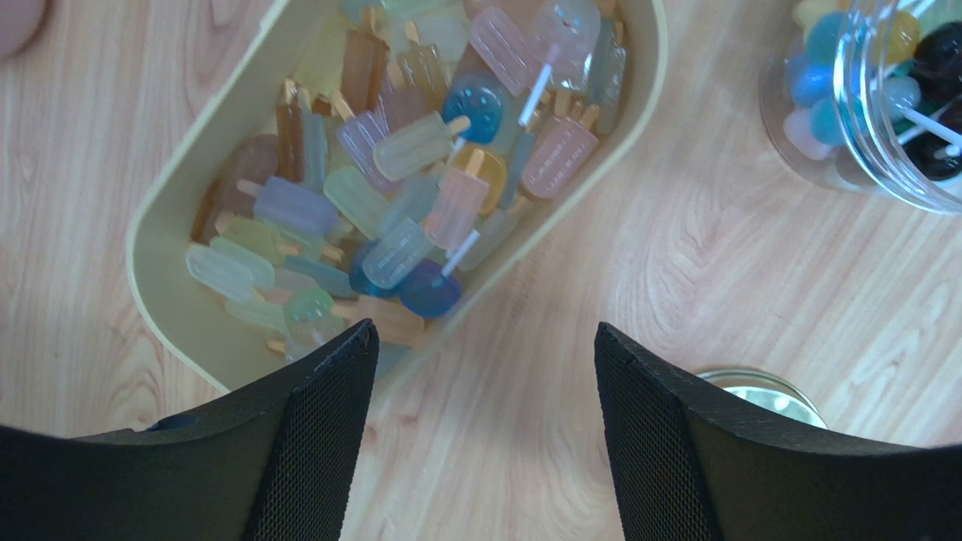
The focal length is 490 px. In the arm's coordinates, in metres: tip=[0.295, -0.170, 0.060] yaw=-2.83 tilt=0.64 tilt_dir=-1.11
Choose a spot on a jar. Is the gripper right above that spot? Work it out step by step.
Jar: at (836, 76)
Going straight down, the gripper lands at: (500, 290)
Gap right in the image ≈ 0.099 m
Gap up in the image ≈ 0.077 m
Image right, in the arm's axes = (cos(yaw), sin(yaw)) = (cos(-2.83), sin(-2.83)) = (-0.952, -0.307)
Image up, in the arm's axes = (-sin(yaw), cos(yaw)) = (0.307, -0.952)
Move = gap right · image right + gap up · image up = 0.099 · (-0.952, -0.307) + 0.077 · (0.307, -0.952) = (-0.071, -0.104) m
Target = tip + move = (0.295, -0.170) + (-0.071, -0.104) = (0.224, -0.274) m
Distance to move = √((-0.071)² + (-0.104)²) = 0.126 m
Lined up (within 0.02 m)? 0.126 ≥ 0.02, so no
